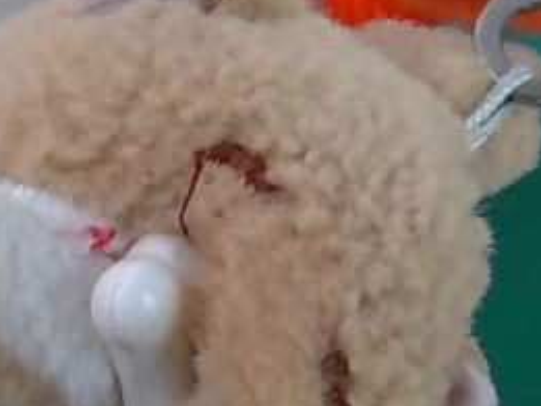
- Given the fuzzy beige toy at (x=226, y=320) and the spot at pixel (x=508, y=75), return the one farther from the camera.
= spot at pixel (x=508, y=75)
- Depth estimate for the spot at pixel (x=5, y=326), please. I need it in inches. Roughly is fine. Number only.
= 3
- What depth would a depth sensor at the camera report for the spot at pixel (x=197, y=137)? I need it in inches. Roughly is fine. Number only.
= 3
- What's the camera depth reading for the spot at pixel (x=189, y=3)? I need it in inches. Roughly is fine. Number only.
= 3
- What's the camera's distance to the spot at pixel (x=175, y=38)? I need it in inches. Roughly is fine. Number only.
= 3
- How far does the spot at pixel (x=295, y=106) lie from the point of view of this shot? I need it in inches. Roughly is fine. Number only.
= 3
